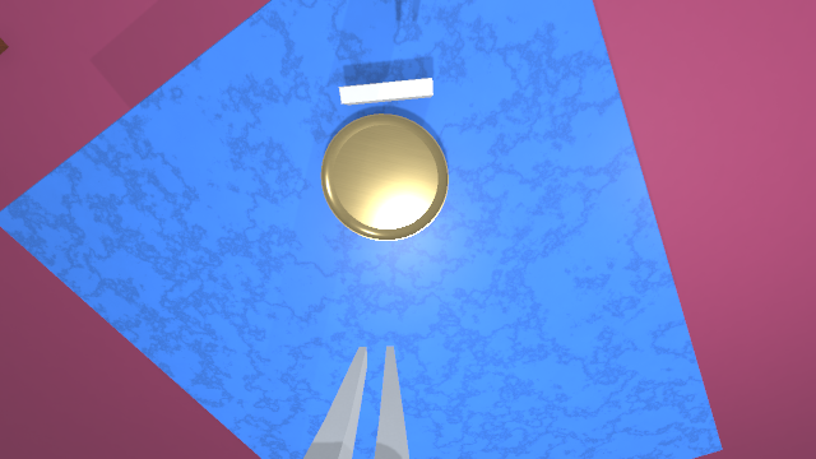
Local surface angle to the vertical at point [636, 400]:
90°
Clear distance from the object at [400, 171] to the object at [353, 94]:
0.014 m
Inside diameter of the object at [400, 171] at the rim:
0.171 m
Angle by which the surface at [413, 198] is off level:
0°
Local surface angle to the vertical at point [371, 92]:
90°
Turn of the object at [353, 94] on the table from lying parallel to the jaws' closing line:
5°
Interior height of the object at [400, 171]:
0.013 m
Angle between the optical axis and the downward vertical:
21°
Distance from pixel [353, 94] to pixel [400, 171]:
0.115 m
